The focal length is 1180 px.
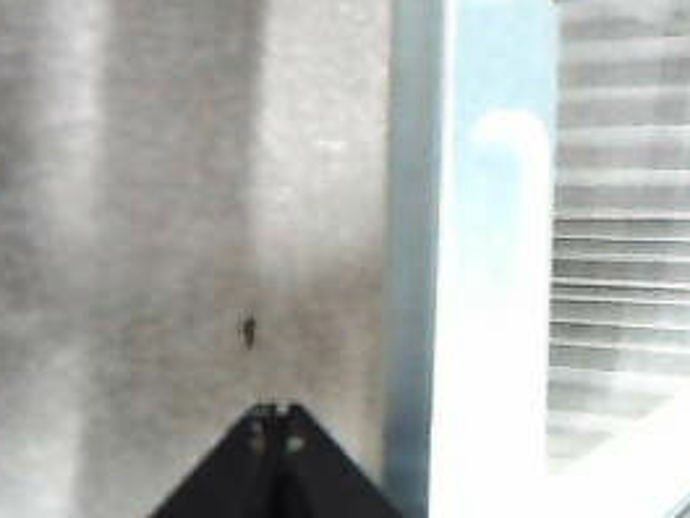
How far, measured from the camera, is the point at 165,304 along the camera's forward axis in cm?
16.3

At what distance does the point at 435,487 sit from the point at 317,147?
84 millimetres

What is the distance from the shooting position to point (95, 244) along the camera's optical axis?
0.485ft

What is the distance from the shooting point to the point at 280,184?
0.184 m

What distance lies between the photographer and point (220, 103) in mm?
167

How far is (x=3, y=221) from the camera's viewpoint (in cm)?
13.3

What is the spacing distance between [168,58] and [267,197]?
3.4 cm

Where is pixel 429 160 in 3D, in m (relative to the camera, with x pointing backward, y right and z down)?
(-0.116, 0.008, -0.010)

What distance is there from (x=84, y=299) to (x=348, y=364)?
0.248ft

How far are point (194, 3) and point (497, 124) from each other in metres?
0.053

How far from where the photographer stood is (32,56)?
13.3 centimetres

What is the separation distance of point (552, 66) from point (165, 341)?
0.065 meters

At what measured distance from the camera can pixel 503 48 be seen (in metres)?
0.125

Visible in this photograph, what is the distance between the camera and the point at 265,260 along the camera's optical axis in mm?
184

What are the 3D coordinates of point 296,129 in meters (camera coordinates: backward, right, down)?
(-0.186, -0.008, -0.020)

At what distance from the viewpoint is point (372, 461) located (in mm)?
217

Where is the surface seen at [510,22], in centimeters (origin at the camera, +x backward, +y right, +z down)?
(-12.7, 1.8, -2.5)
